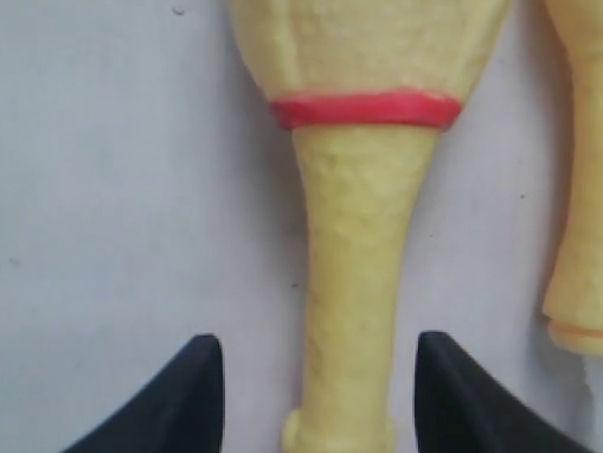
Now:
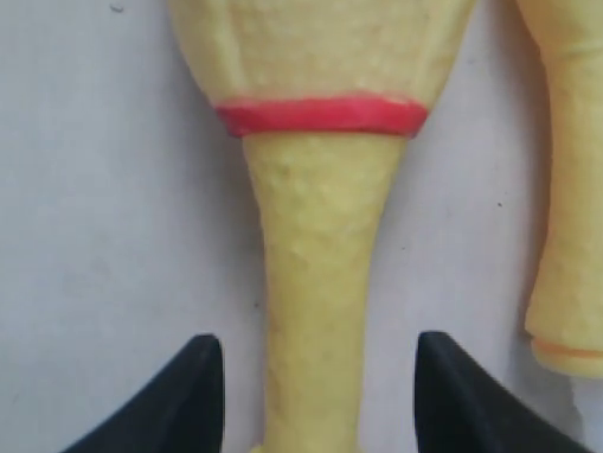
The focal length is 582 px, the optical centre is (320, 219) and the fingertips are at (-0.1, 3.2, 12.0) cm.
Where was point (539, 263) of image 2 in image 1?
[558, 251]
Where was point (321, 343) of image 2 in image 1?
[359, 314]
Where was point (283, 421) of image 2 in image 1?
[322, 383]
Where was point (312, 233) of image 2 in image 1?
[354, 215]
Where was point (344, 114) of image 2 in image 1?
[388, 107]
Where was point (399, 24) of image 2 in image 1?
[441, 27]
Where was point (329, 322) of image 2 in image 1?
[367, 295]
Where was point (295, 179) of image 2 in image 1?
[341, 166]
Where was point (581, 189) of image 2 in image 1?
[600, 181]
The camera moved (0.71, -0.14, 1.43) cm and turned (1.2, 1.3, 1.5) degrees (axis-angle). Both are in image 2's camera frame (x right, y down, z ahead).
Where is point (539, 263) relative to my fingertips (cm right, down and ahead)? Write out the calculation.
In image 1: (558, 251)
Lens distortion: small
With the camera's turn undone = (558, 251) rotated by (-1.2, -1.3, -1.5) degrees = (544, 257)
Shift in y = 257 − 263 = -6 px, too small to triangulate
Depth ≈ 18.1 cm
Right of the camera = (x − centre x) × depth / focal length = (539 − 320) × 18.1 / 582 = 6.8 cm
Down from the camera = (y − centre y) × depth / focal length = (263 − 219) × 18.1 / 582 = 1.4 cm
Offset = (right, down, depth) − fingertips = (6.8, 1.4, 18.1) − (-0.1, 3.2, 12.0) = (6.9, -1.8, 6.1) cm
Between the fingers? no
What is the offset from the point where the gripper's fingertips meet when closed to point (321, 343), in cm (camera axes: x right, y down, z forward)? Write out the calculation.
In image 1: (359, 314)
Lens distortion: small
With the camera's turn undone = (359, 314) rotated by (-1.2, -1.3, -1.5) degrees = (349, 326)
Shift in x = 349 − 321 = 28 px
Pixels from centre = 349 − 320 = 29 px
Depth = (focal length × move right − pixels from centre × move ahead) / shift = (582 × 0.71 − 29 × 1.43) / 28 = (413.22 − 41.47) / 28 = 371.75 / 28 = 13.3 cm
Right of the camera = (x − centre x) × depth / focal length = (321 − 320) × 13.3 / 582 = 0.0 cm
Down from the camera = (y − centre y) × depth / focal length = (343 − 219) × 13.3 / 582 = 2.8 cm
Offset = (right, down, depth) − fingertips = (0.0, 2.8, 13.3) − (-0.1, 3.2, 12.0) = (0.1, -0.4, 1.3) cm
Between the fingers? maybe
